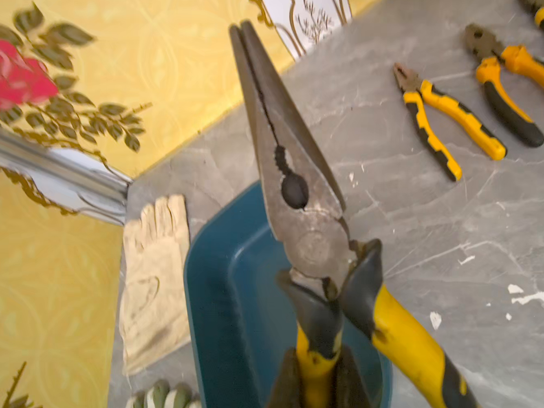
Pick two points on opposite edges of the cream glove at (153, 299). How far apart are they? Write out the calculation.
Physical size ≈ 24.1 cm
Edges: (153, 205), (154, 361)
Size in pixels = √((154 − 153)² + (361 − 205)²) = 156 px
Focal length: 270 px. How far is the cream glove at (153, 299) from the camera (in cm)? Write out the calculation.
Distance = focal length × physical size / size in pixels = 270 × 24.1 / 156 = 41.7 cm
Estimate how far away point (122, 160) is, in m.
0.57
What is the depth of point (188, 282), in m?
0.30
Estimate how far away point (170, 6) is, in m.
0.40
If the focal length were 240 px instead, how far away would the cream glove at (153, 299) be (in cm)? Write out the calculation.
Distance = focal length × physical size / size in pixels = 240 × 24.1 / 156 = 37.1 cm
